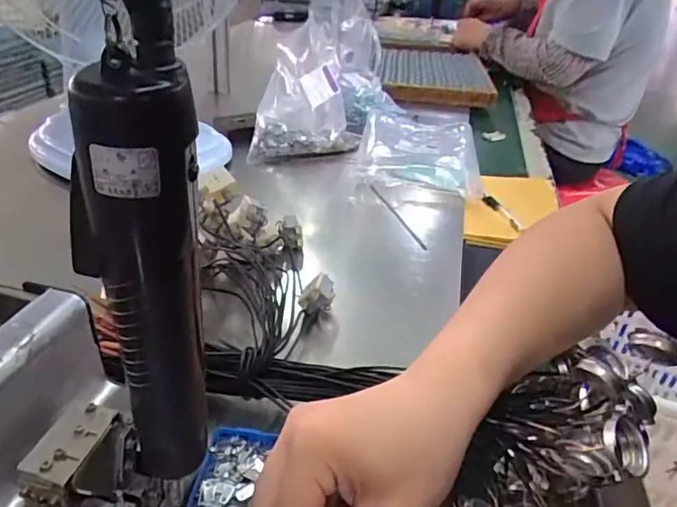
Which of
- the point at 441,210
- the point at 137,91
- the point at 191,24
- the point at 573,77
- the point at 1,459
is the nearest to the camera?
the point at 137,91

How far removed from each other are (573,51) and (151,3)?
54.41 inches

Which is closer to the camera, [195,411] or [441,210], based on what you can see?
[195,411]

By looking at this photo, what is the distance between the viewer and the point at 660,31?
1369 millimetres

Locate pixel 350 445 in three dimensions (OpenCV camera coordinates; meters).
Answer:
(0.006, 0.091, 0.248)

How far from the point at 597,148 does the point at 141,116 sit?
1.558 m

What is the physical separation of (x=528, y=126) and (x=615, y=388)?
97.8 centimetres

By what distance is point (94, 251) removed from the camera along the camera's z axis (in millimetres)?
187

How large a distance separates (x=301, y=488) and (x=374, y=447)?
4.0 centimetres

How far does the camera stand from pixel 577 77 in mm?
1359

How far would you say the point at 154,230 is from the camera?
183mm

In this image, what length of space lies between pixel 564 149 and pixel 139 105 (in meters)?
1.471

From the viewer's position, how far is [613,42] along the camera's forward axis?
133.2 centimetres

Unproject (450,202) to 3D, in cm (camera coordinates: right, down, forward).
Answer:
(15.6, -7.1, 74.0)

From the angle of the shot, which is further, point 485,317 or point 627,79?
point 627,79

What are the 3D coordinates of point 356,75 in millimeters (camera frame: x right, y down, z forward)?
(34, -351, 1034)

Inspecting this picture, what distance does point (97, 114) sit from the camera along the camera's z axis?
150 mm

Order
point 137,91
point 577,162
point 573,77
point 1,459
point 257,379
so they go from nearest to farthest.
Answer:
point 137,91 → point 1,459 → point 257,379 → point 573,77 → point 577,162

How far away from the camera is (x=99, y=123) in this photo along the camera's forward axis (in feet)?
0.496

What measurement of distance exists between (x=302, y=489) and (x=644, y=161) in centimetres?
269.5

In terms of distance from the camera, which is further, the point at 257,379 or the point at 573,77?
the point at 573,77

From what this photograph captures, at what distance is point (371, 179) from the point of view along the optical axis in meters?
0.754

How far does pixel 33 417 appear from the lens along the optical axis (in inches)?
10.03
